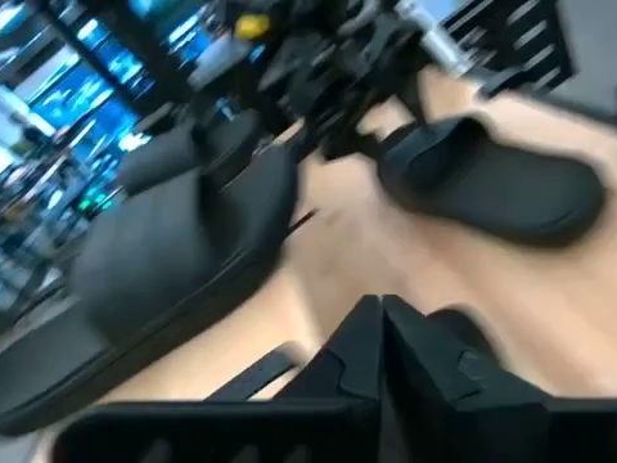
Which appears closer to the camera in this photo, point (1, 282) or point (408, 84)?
point (408, 84)

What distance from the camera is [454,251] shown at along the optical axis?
366 mm

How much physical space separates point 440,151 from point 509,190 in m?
0.084

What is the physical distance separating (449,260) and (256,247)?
209mm

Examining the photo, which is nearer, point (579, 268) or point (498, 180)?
point (579, 268)

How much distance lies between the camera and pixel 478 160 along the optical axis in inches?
15.45

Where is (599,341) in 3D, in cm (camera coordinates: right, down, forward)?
(18.1, 6.8, 24.4)

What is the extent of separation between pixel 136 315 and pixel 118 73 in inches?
44.66

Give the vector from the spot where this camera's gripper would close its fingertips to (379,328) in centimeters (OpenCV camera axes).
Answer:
(-0.4, -0.1, -2.5)

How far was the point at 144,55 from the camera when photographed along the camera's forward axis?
2.003ft

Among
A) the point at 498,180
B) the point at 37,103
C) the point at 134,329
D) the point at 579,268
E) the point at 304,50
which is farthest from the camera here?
the point at 37,103

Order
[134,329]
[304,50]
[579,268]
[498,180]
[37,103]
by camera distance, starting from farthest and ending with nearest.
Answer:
[37,103] > [304,50] > [498,180] > [579,268] > [134,329]

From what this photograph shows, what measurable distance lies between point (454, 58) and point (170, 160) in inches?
17.47

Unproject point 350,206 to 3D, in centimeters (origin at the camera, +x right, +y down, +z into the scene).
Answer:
(5.3, -3.1, 52.0)

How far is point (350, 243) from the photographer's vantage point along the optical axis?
468 mm

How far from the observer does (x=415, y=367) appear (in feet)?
0.228

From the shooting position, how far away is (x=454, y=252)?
0.365m

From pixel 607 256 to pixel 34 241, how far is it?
477.0 centimetres

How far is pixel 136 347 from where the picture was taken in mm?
234

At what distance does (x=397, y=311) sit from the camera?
92 millimetres

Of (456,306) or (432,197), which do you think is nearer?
(456,306)

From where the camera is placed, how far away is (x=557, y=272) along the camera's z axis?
0.292 meters

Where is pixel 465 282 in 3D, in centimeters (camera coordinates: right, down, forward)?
(13.1, 4.2, 33.6)

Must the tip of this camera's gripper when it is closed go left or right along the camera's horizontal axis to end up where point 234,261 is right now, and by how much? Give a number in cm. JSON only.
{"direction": "left", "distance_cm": 5.6}

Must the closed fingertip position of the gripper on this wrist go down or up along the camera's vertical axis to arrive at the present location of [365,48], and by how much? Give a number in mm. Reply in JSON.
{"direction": "up", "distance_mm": 197}

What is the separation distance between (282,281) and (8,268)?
4.732 meters

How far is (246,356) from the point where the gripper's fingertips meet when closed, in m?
0.106
